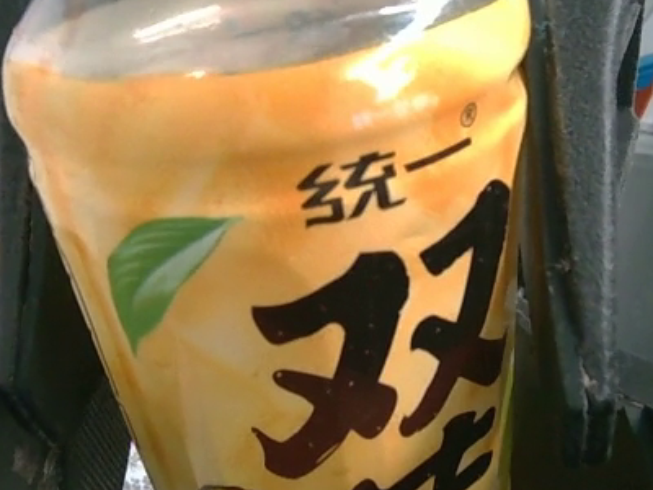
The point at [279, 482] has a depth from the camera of 8 centimetres.
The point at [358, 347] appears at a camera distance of 7 centimetres.
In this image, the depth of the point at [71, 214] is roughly 6 centimetres.
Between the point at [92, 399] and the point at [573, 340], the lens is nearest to the point at [573, 340].
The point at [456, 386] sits 8 centimetres from the camera.
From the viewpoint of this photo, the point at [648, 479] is 6 centimetres away.
